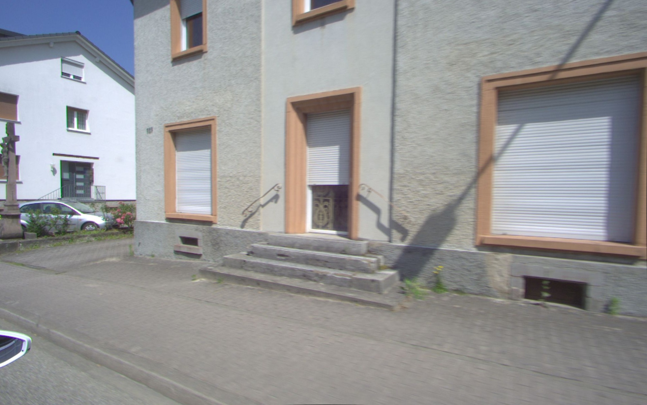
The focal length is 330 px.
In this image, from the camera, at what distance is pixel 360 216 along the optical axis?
5.58 meters

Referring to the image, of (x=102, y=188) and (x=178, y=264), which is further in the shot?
(x=102, y=188)

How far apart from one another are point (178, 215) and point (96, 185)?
16.3 meters

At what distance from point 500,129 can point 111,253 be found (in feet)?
33.2

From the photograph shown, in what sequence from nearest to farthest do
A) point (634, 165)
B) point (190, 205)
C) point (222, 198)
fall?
point (634, 165) → point (222, 198) → point (190, 205)

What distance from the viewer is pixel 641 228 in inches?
149

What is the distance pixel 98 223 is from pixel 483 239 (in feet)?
47.9

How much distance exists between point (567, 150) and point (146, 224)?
8.91 meters

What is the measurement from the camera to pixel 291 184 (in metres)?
6.29

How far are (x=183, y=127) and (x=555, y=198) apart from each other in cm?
743

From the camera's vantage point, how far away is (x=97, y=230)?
41.8 feet

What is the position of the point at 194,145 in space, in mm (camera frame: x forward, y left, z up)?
(7903, 3083, 1451)

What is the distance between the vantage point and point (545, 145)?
4.40 m

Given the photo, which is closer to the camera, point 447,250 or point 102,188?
point 447,250

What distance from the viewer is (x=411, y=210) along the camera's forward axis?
5.08m

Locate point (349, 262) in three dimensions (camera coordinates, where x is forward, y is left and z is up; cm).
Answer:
(503, -40, -78)

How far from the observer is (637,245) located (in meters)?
3.86

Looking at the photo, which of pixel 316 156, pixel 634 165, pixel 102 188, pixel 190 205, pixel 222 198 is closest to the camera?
pixel 634 165

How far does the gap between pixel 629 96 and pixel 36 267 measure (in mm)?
11542

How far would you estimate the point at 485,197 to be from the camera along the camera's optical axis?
15.0 ft

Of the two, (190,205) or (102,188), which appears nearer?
(190,205)

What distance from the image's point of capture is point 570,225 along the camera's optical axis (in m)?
4.28

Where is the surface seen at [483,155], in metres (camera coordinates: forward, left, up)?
(4.56, -2.19, 0.70)
